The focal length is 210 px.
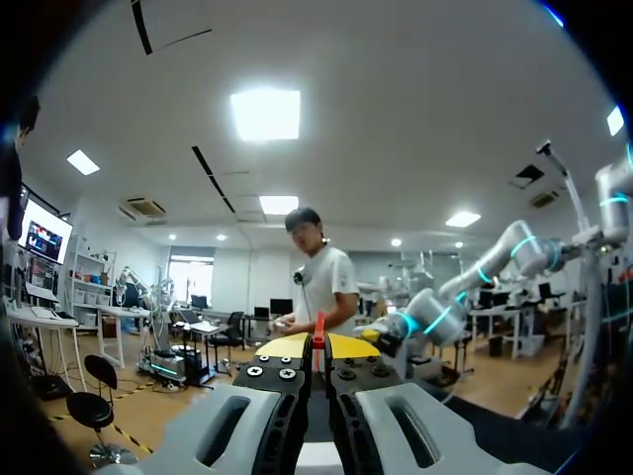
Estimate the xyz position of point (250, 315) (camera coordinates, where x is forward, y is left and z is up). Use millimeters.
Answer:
(4347, 1584, -1594)

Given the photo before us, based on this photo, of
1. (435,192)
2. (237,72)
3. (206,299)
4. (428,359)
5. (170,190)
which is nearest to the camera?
(237,72)

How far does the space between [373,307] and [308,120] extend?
14.931 ft

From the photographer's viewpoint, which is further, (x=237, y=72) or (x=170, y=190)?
(x=170, y=190)

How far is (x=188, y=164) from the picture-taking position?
205.6 centimetres

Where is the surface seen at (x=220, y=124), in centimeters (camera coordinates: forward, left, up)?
(157.9, 95.6, 113.6)

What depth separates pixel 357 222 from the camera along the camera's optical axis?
13.256 feet

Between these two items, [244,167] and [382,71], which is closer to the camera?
[382,71]

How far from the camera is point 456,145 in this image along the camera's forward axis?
1.85m

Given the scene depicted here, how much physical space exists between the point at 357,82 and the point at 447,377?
3334 millimetres

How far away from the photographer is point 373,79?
48.49 inches

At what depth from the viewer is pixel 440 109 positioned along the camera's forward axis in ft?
4.63

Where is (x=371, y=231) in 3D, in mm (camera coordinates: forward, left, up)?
(4266, -1040, 274)

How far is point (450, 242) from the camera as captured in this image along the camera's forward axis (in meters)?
4.96

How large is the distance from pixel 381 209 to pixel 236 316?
2.93 metres

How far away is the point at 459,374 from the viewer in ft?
6.06

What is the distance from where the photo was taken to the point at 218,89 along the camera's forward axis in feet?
3.94

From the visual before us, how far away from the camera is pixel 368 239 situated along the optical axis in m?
4.74

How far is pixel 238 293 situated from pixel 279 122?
424.7 cm

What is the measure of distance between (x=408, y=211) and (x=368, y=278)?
2123 mm

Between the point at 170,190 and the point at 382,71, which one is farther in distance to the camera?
the point at 170,190

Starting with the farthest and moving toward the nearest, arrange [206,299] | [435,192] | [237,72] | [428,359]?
[206,299] > [435,192] > [428,359] > [237,72]

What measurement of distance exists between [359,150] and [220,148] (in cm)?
153.4
